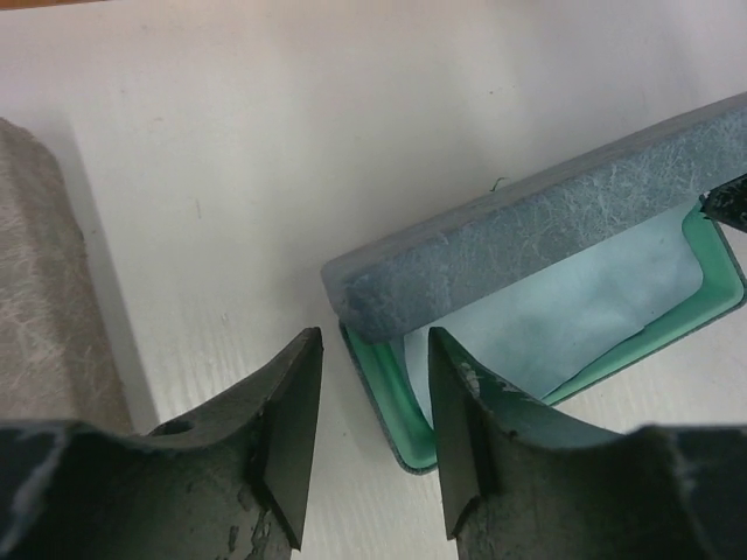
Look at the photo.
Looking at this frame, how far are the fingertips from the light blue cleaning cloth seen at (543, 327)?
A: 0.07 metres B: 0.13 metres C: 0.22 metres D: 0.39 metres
A
